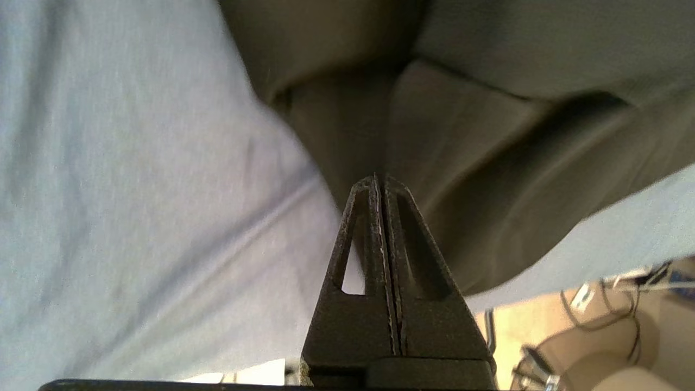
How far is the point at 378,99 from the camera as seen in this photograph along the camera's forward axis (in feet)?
0.62

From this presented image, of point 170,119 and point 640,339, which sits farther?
point 640,339

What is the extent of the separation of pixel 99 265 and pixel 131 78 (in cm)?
10.0

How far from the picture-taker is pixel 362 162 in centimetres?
19.6

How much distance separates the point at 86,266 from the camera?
0.18 metres

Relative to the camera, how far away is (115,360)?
0.20 metres

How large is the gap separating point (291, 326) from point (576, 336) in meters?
1.20

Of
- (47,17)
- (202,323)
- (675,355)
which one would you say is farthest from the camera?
(675,355)

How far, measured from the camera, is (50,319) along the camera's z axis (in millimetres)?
186

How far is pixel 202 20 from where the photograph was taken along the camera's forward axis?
0.18m

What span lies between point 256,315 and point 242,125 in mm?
121

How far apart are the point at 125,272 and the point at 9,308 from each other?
0.184 feet

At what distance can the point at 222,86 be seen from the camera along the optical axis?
0.19 meters

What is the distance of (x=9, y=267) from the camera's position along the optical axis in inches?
6.86

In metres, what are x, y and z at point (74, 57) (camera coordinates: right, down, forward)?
(-0.129, -0.066, 0.164)

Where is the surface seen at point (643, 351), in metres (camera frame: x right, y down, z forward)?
(1.015, 0.526, 1.197)

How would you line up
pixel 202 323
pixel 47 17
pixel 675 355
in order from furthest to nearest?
pixel 675 355 > pixel 202 323 > pixel 47 17

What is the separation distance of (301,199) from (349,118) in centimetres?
5.6

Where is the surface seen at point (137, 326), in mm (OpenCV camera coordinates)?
(-120, 73, 199)

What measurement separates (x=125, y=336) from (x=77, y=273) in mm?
45

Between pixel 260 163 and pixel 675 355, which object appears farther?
pixel 675 355

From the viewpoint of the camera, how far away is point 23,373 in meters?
0.19
